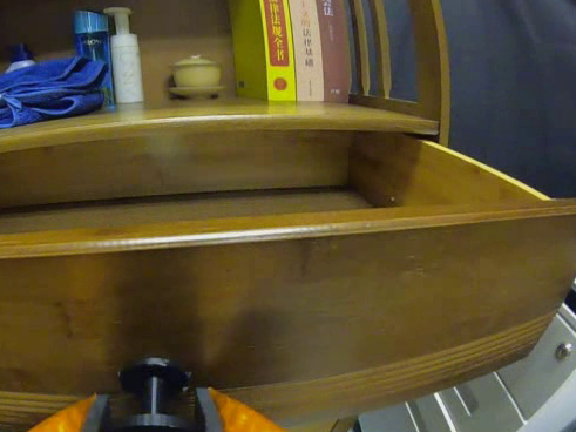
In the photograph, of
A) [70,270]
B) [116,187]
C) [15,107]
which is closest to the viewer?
[70,270]

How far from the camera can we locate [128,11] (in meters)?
0.509

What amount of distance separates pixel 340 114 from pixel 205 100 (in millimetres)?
251

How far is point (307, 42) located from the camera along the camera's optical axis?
0.483 m

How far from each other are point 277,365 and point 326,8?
52.0 cm

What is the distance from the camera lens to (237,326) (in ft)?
0.471

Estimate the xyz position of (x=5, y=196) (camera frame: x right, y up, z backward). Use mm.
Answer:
(-343, 35, -381)

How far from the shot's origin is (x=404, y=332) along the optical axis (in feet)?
0.575

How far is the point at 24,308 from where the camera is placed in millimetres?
112

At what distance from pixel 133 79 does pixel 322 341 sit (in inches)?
21.65

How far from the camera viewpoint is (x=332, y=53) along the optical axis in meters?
0.498

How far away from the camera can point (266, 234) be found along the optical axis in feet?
0.436

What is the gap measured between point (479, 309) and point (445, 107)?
0.246 m

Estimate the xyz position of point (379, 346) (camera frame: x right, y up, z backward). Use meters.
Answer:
(0.048, -0.069, -0.174)

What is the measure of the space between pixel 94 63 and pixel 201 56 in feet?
0.737

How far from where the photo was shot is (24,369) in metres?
0.121

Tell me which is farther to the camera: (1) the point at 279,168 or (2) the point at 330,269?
(1) the point at 279,168

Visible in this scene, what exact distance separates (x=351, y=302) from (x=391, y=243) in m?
0.032

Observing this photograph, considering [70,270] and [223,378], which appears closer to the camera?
[70,270]

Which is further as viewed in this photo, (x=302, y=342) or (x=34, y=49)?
(x=34, y=49)

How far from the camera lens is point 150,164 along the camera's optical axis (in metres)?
0.427

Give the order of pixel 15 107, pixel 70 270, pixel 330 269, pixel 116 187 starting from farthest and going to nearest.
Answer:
1. pixel 116 187
2. pixel 15 107
3. pixel 330 269
4. pixel 70 270

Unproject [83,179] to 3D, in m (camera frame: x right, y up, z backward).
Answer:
(-0.238, 0.055, -0.408)
